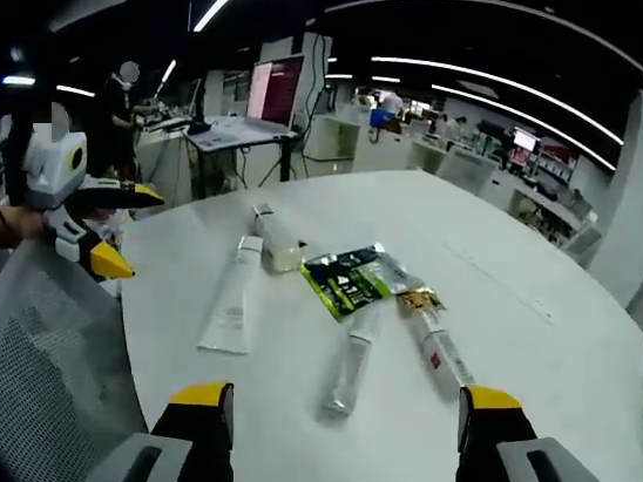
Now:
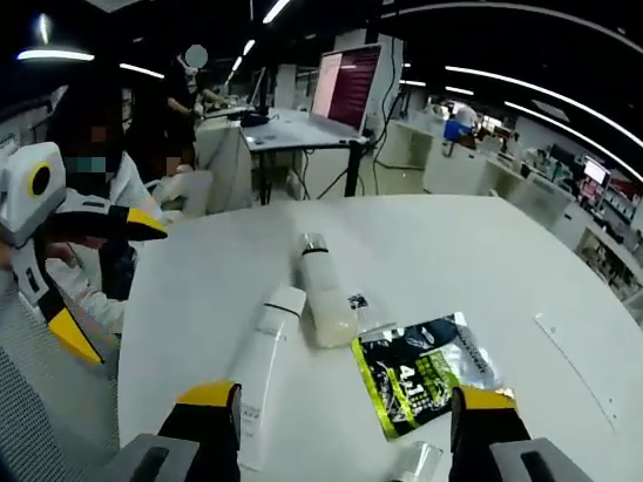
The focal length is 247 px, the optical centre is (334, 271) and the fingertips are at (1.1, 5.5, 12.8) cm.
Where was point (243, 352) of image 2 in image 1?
[227, 275]
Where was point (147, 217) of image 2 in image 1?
[149, 190]
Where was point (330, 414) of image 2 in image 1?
[292, 310]
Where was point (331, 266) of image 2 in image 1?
[278, 221]
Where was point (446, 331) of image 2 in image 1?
[369, 255]
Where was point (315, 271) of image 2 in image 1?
[268, 225]
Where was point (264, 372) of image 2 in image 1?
[242, 286]
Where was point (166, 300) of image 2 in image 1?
[152, 264]
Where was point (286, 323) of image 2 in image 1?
[252, 257]
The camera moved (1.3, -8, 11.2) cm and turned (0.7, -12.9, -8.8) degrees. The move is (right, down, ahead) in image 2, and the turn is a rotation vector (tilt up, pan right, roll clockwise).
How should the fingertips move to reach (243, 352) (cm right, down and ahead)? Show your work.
Same point in image 1: (227, 275)
Lens distortion: too large to triangulate
Depth by eye ≈ 21.3 cm
Right of the camera ≈ -8.6 cm
Down from the camera ≈ 7.7 cm
From the fingertips = (right, down, depth) − fingertips = (-8.6, 7.7, 21.3) − (1.1, 5.5, 12.8) = (-9.7, 2.2, 8.5) cm
Would the fingertips close on that exact spot? no
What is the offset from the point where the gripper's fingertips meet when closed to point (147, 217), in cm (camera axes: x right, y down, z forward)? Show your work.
Same point in image 1: (149, 190)
Lens distortion: too large to triangulate
Depth by eye ≈ 18.3 cm
Right of the camera ≈ -18.1 cm
Down from the camera ≈ -5.2 cm
From the fingertips = (right, down, depth) − fingertips = (-18.1, -5.2, 18.3) − (1.1, 5.5, 12.8) = (-19.2, -10.7, 5.5) cm
Would the fingertips close on that exact spot? no
